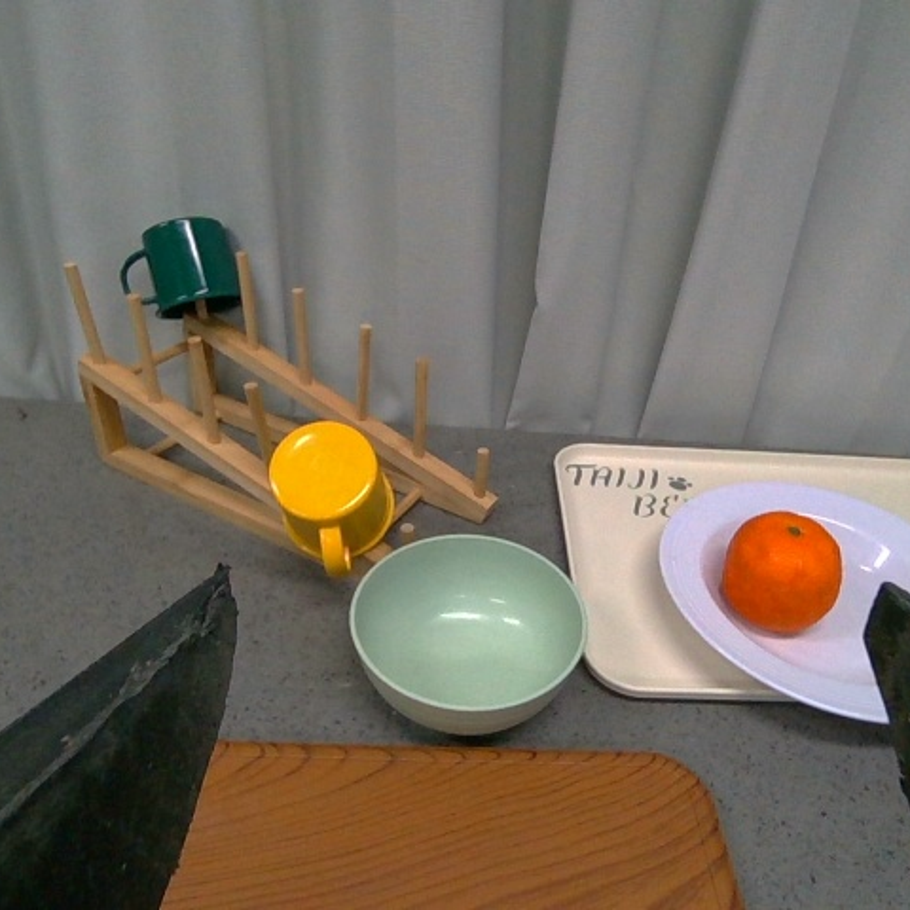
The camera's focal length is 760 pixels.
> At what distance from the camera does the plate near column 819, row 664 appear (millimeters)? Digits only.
492
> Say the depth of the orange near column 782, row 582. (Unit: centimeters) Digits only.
47.3
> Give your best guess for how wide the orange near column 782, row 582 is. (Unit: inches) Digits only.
2.8
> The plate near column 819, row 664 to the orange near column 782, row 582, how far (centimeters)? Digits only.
6.8
